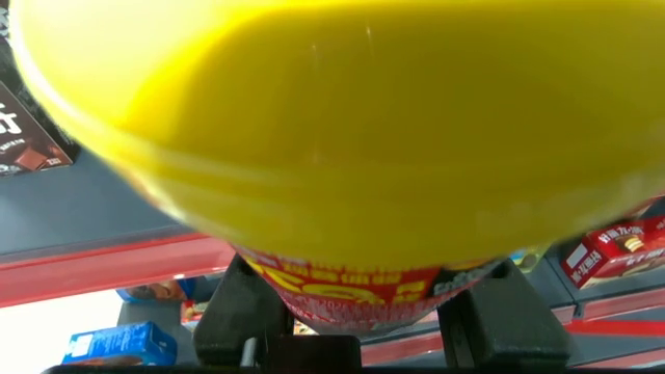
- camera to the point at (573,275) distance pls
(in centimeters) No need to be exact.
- about 65 cm
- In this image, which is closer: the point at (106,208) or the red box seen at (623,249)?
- the point at (106,208)
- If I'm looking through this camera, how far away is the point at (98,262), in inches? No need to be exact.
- about 11 in
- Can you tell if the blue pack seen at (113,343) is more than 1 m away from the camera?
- no
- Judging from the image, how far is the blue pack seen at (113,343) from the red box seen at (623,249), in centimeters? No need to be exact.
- about 88 cm
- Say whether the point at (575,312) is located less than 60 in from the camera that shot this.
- yes
